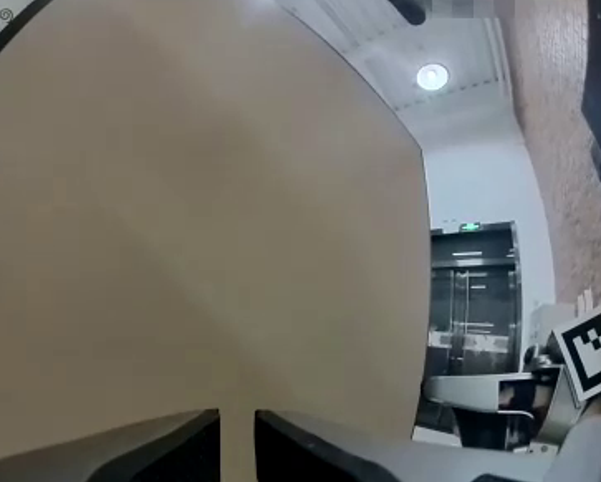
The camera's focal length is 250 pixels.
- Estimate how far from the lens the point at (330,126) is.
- 418 mm
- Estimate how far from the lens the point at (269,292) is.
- 273 mm
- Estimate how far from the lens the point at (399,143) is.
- 633 mm
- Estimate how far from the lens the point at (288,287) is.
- 296 mm
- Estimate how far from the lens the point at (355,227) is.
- 415 mm
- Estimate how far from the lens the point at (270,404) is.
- 251 mm
